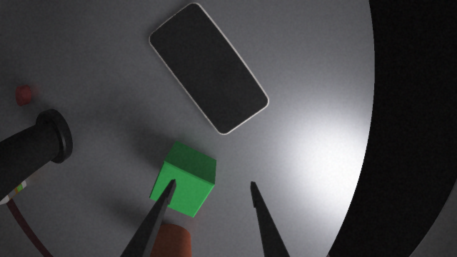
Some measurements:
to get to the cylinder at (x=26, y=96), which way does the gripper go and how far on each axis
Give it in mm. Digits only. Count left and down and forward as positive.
(+337, -93, +54)

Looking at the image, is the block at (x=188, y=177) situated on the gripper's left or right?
left

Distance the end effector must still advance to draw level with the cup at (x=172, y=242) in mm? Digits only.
24

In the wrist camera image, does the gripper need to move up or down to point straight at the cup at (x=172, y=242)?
down

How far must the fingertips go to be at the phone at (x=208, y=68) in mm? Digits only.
115

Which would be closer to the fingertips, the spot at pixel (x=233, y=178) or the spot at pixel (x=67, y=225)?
spot at pixel (x=233, y=178)

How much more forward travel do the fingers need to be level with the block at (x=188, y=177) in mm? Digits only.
14

